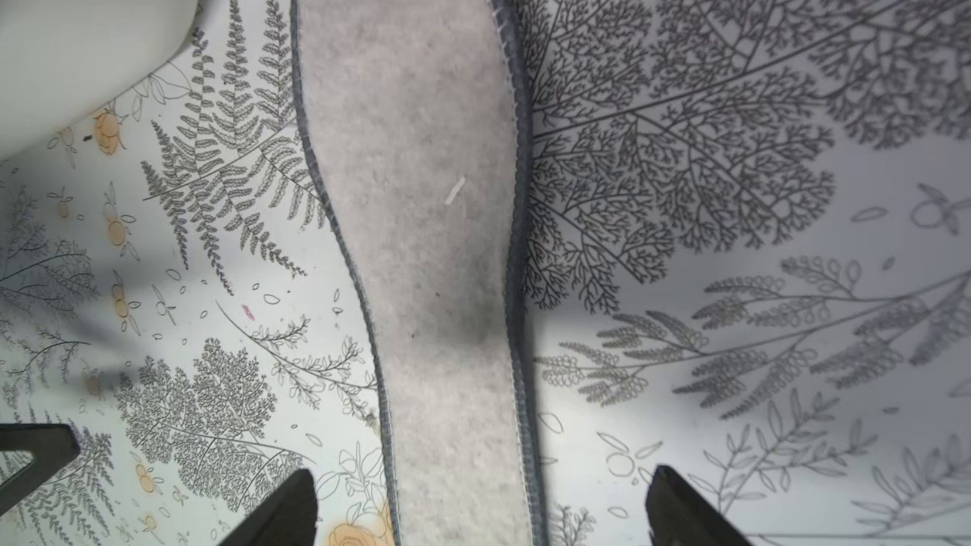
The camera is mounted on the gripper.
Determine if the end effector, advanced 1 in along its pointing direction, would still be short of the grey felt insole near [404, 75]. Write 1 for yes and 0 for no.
1
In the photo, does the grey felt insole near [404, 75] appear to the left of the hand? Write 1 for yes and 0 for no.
1
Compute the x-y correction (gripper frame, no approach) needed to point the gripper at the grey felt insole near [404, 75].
left: 1.0 in / up: 3.2 in
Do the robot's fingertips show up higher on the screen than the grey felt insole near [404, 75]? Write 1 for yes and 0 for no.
0
